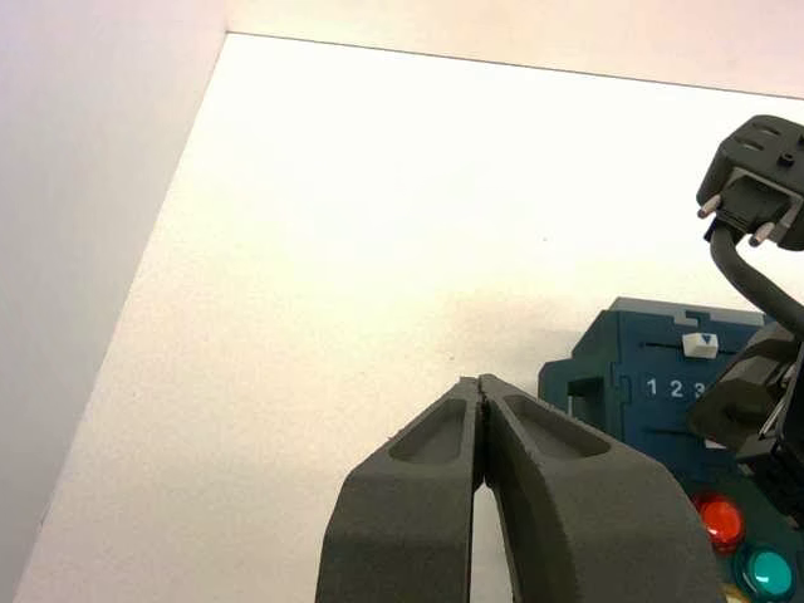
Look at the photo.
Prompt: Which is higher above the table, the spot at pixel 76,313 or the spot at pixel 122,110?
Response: The spot at pixel 122,110.

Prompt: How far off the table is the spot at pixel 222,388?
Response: Around 0.0 inches.

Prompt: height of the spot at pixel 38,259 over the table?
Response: Around 3.7 inches.

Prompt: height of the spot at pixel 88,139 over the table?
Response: Around 3.9 inches.

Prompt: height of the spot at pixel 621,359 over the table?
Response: Around 3.5 inches.

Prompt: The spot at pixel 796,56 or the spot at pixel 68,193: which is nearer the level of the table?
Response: The spot at pixel 796,56.

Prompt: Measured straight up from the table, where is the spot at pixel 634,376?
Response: Around 3.5 inches.

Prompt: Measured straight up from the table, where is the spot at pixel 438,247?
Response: Around 0.0 inches.

